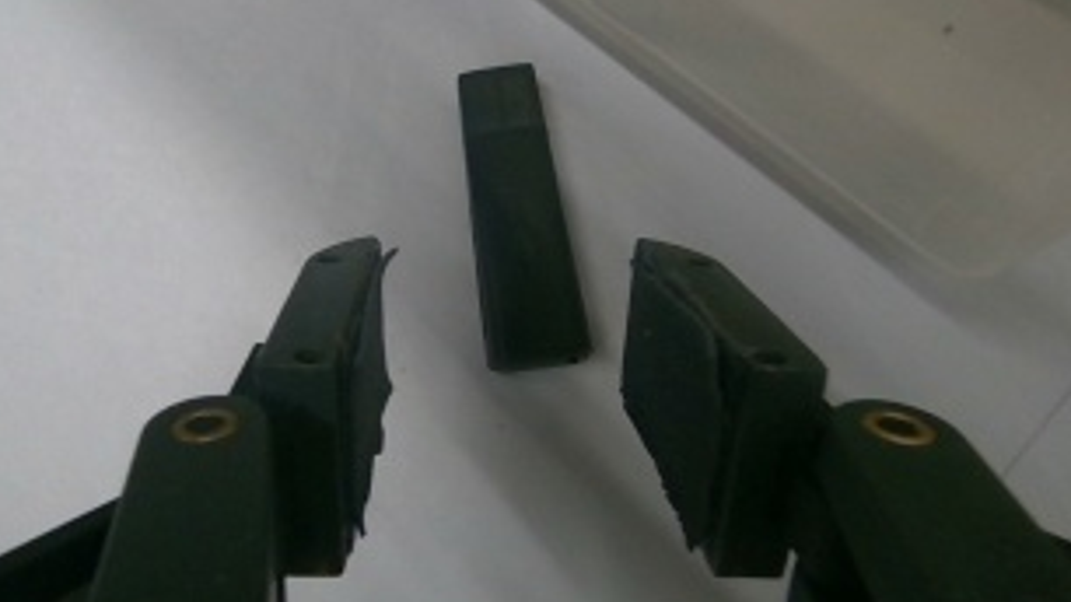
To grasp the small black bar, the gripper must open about 1.6 cm.
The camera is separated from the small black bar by 14.0 cm.
